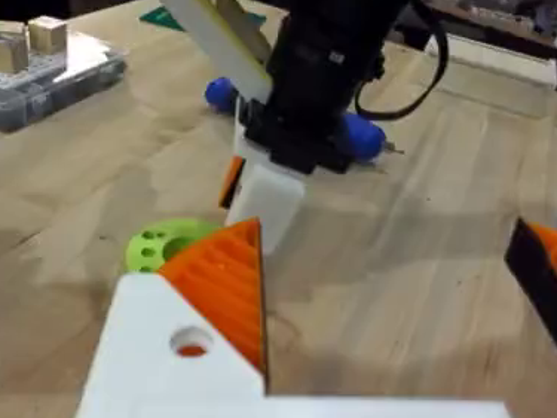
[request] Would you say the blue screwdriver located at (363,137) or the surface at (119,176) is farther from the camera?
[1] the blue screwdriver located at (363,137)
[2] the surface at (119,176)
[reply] [1] the blue screwdriver located at (363,137)
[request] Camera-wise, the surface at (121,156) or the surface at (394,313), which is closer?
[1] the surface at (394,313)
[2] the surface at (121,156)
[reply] [1] the surface at (394,313)
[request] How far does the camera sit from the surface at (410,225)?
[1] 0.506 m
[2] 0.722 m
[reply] [1] 0.506 m
